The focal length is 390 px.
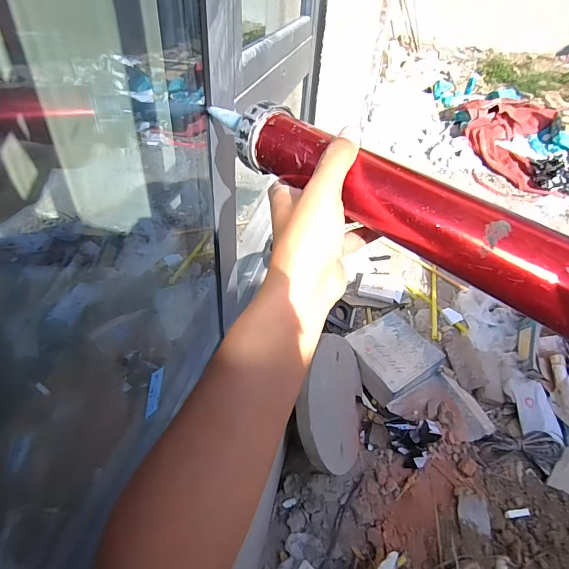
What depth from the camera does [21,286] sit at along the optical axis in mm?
2123

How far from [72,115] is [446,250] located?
2351 mm

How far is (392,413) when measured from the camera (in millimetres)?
1529

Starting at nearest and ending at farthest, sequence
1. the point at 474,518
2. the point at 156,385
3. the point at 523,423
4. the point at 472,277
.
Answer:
the point at 472,277 → the point at 156,385 → the point at 474,518 → the point at 523,423

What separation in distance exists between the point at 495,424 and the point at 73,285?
2131 mm

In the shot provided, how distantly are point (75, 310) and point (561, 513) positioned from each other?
224.7 cm

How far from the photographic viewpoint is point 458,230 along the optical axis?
253mm

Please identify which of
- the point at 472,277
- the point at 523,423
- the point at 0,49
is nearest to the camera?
the point at 472,277

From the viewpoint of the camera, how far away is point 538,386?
1.680m

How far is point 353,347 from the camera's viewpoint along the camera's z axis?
164.7cm

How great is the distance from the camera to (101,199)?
2436 millimetres

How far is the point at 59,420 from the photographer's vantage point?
164.9 centimetres

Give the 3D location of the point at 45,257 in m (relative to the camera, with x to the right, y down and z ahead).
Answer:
(-1.376, -0.150, 2.271)

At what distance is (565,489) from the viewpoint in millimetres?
1485

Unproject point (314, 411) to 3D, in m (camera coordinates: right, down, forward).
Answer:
(0.097, 0.410, 1.254)

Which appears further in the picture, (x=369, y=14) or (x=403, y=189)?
(x=369, y=14)

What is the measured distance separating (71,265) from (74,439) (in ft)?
3.175

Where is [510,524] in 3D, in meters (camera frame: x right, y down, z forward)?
(0.806, 0.857, 1.382)

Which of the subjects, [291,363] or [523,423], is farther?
[523,423]

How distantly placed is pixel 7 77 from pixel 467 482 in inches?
104.79

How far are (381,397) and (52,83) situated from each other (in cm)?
214.4

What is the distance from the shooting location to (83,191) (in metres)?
2.333

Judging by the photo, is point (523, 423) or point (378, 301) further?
point (378, 301)
